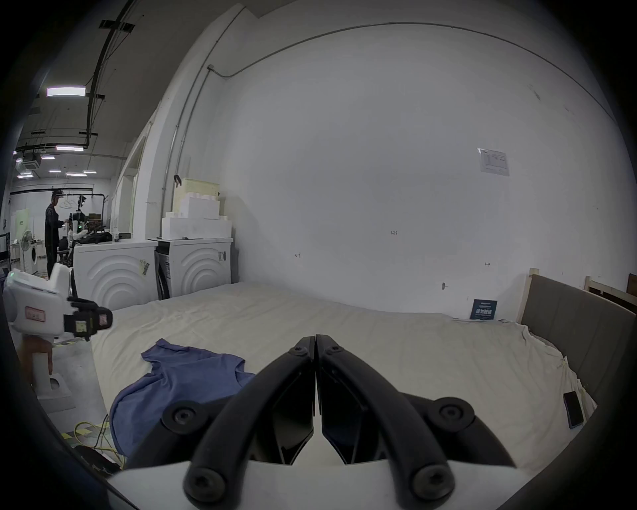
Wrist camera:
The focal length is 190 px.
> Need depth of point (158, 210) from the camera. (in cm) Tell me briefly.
Point (158, 210) sits 146.1 cm from the camera.
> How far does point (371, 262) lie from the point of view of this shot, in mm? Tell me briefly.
The z-distance from the camera to point (371, 262) is 1134 mm.
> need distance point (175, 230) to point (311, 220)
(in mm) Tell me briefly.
The segment joining point (175, 230) and point (311, 220) has a length of 953 mm.
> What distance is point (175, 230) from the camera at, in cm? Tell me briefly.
Point (175, 230) sits 102.6 cm from the camera.
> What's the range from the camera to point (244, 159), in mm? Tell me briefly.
The distance between the lens and point (244, 159) is 1538 mm.
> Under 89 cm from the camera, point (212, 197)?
No.
